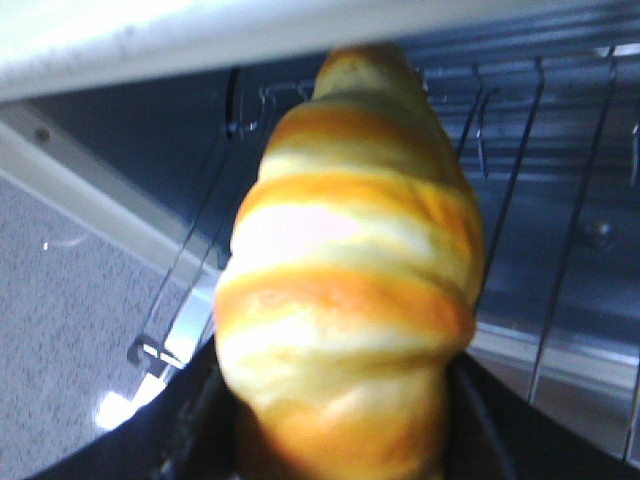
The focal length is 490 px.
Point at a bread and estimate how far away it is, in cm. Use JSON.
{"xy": [350, 271], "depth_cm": 8.9}
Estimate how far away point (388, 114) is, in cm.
11.0
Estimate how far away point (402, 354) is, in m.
0.086
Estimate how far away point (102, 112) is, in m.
0.216
